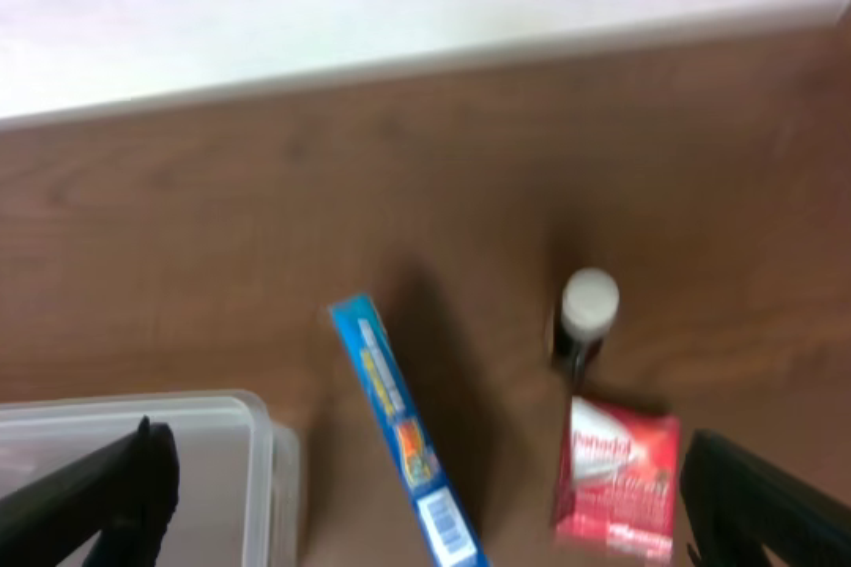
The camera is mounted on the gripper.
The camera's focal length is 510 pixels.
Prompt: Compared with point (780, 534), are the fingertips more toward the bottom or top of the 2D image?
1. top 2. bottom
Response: 1. top

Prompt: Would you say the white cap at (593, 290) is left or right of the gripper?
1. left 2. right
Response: 2. right

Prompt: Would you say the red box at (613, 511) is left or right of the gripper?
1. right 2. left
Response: 1. right

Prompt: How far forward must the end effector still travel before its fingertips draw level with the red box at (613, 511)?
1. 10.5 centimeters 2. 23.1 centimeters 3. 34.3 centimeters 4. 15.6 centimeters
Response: 4. 15.6 centimeters

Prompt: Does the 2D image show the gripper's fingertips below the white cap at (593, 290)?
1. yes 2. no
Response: 1. yes

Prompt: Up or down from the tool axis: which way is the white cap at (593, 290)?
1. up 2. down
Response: 2. down

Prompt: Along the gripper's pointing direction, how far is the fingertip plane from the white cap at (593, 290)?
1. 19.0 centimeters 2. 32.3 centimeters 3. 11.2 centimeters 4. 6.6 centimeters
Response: 1. 19.0 centimeters

